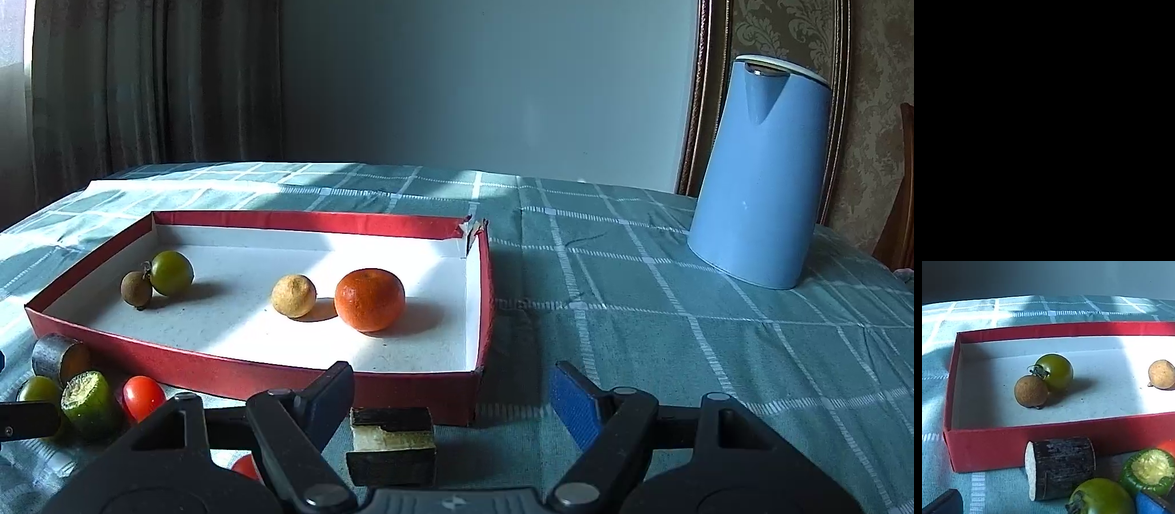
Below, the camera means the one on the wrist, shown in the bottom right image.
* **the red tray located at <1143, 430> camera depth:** 20.5 cm
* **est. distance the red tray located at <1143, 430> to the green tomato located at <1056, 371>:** 9.5 cm
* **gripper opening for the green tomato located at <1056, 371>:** 3.4 cm
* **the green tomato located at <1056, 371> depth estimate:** 26.4 cm
